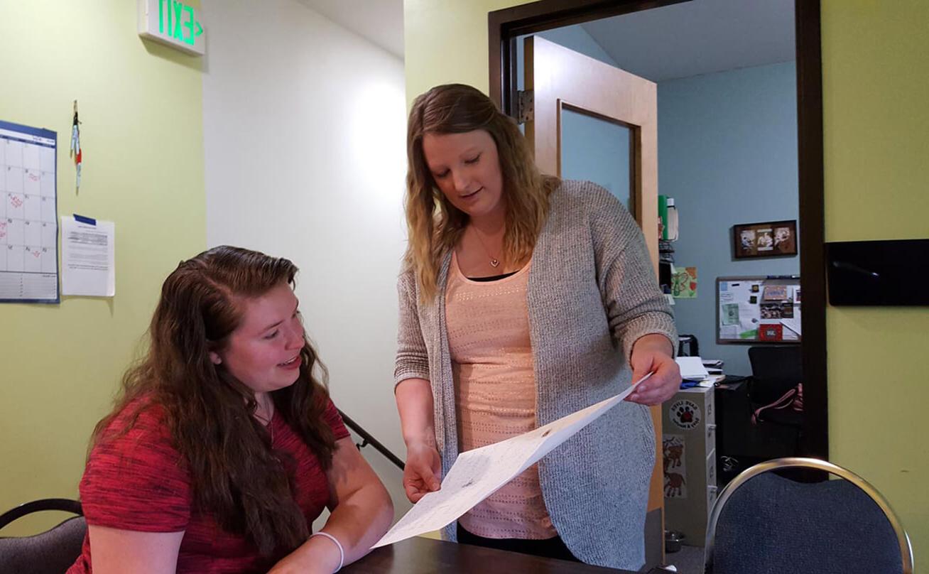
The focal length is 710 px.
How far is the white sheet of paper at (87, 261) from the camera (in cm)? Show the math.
Edges: (84, 216), (84, 297)
Actual size: about 27.2 cm
Size in pixels = 297 - 216 = 81 px
Distance = focal length * actual size / size in pixels = 710 * 27.2 / 81 = 238.4 cm
